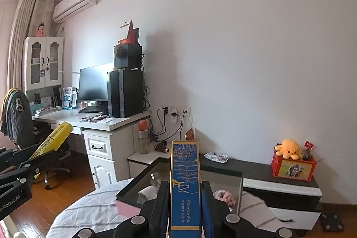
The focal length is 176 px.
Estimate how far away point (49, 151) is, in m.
0.160
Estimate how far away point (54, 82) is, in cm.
180.3
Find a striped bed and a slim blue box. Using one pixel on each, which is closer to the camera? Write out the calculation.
Striped bed: at (78, 213), depth: about 36.7 cm
Slim blue box: at (186, 198), depth: about 9.5 cm
Comparison: 9.5 < 36.7
Closer: slim blue box
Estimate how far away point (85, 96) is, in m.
1.613
